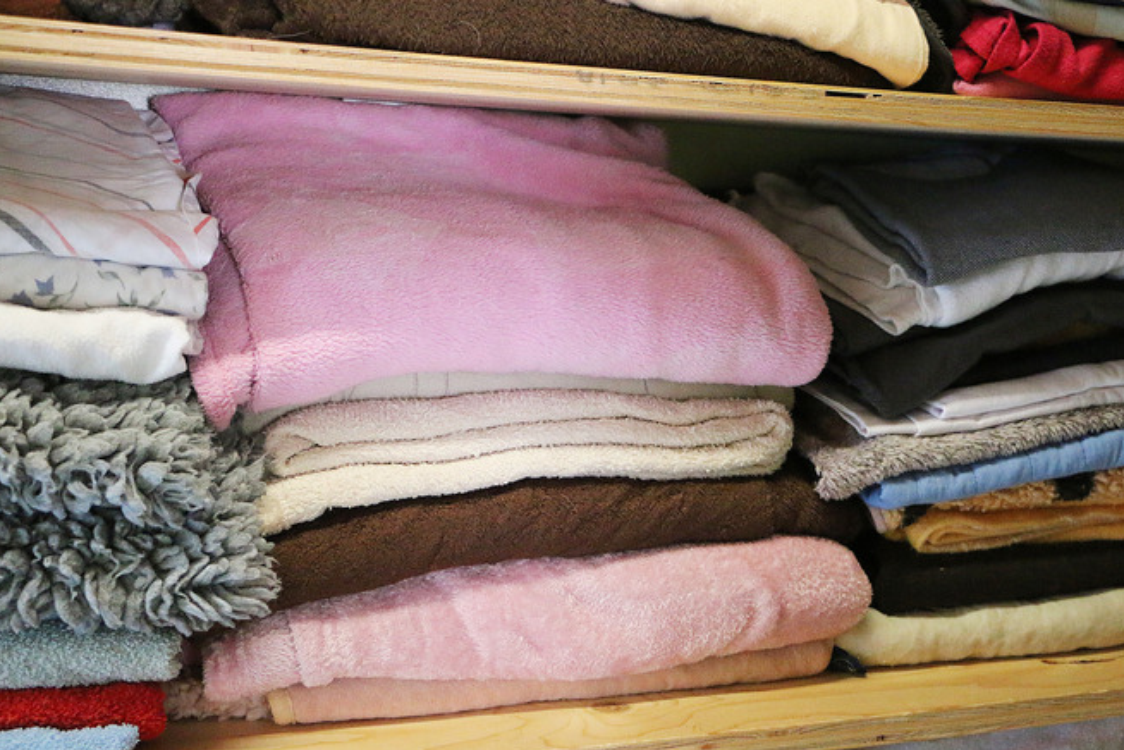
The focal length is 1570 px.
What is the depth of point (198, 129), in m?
1.009
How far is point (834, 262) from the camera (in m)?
1.101
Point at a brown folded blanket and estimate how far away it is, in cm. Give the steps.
Pixel: (545, 527)
Endpoints: (272, 553), (860, 506)
Size in the image = sqrt((860 - 272)^2 + (553 - 506)^2) = 590 px
Actual size: about 35.8 cm
Depth = focal length * actual size / size in the image = 1570 * 35.8 / 590 = 95.3 cm
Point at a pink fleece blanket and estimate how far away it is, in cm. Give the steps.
Pixel: (473, 253)
Endpoints: (220, 222), (818, 295)
Size in the image = sqrt((818 - 220)^2 + (295 - 222)^2) = 602 px
Actual size: about 36.9 cm
Depth = focal length * actual size / size in the image = 1570 * 36.9 / 602 = 96.2 cm
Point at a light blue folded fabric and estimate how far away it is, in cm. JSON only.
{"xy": [1092, 460], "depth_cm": 106.7}
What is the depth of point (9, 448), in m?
0.792
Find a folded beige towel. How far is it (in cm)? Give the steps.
Pixel: (506, 442)
Endpoints: (274, 463), (789, 427)
Size in the image = sqrt((789 - 274)^2 + (463 - 427)^2) = 516 px
Actual size: about 31.4 cm
Depth = focal length * actual size / size in the image = 1570 * 31.4 / 516 = 95.5 cm
